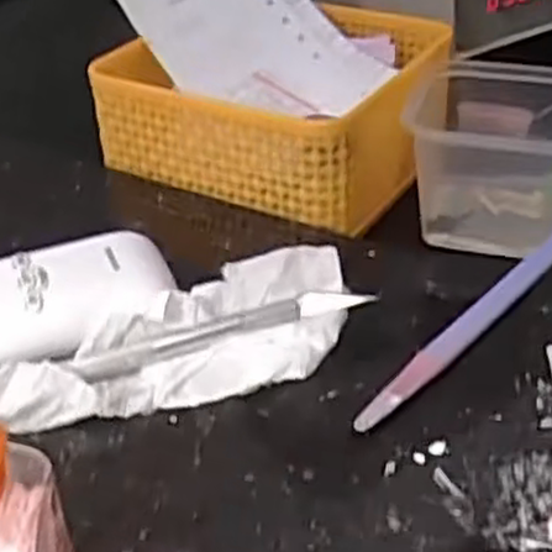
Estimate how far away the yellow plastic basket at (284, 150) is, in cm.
42.8
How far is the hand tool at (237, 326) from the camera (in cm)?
29.3
